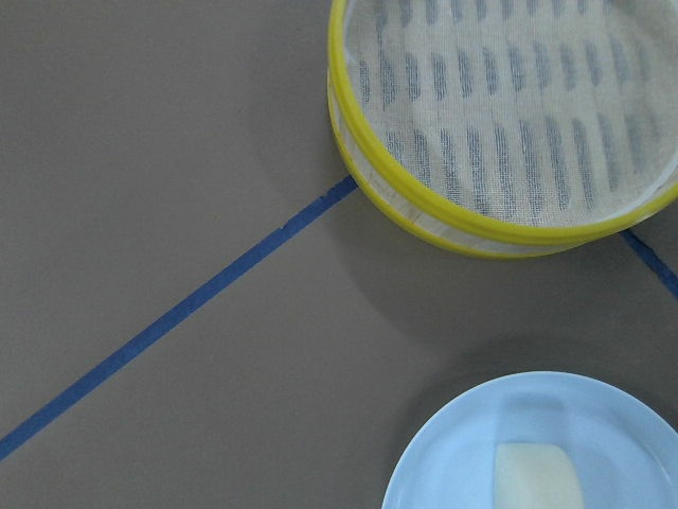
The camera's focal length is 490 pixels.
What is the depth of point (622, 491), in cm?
27.6
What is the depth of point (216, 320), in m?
0.294
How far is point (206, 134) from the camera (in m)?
0.312
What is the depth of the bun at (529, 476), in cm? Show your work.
Physical size ≈ 4.2 cm
Endpoints: (495, 476), (576, 476)
Size in pixels = 576 - 495 = 81 px
Depth = focal length · physical size / size in pixels = 490 · 4.2 / 81 = 25.4 cm
